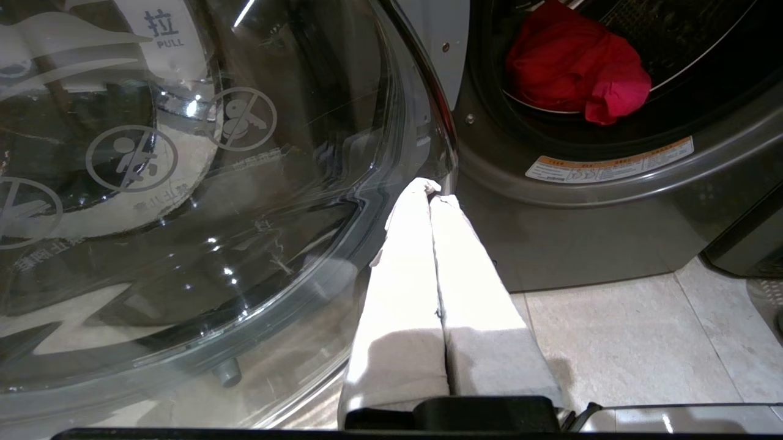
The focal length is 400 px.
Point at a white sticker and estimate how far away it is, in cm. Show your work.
Pixel: (553, 170)
Endpoints: (525, 175), (692, 152)
Span in the image = sqrt((692 - 525)^2 + (175 - 152)^2) = 169 px
True span ≈ 24.1 cm
Distance = focal length * true span / span in the image = 400 * 24.1 / 169 = 57.0 cm
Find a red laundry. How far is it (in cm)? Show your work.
Pixel: (575, 72)
Endpoints: (517, 38), (641, 105)
Span in the image = sqrt((641 - 517)^2 + (105 - 38)^2) = 141 px
True span ≈ 22.8 cm
Distance = focal length * true span / span in the image = 400 * 22.8 / 141 = 64.7 cm
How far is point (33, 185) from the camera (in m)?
0.24
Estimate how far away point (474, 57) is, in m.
0.42
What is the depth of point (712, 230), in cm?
69.8
